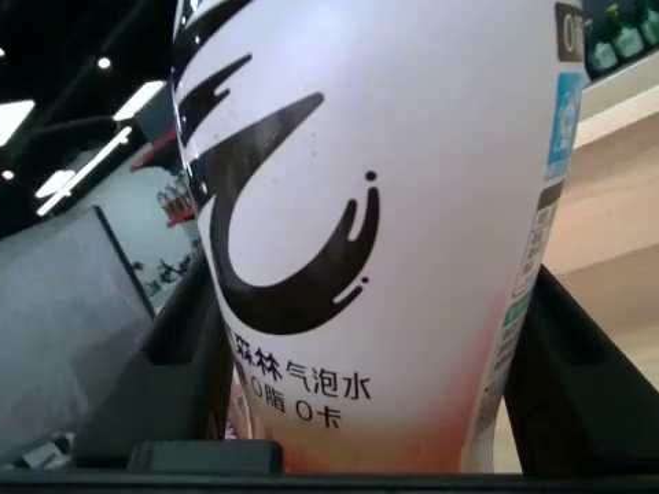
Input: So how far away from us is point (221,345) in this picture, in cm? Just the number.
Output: 8.9
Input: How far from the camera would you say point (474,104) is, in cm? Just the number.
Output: 5.4
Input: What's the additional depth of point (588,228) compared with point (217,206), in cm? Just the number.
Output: 42.1
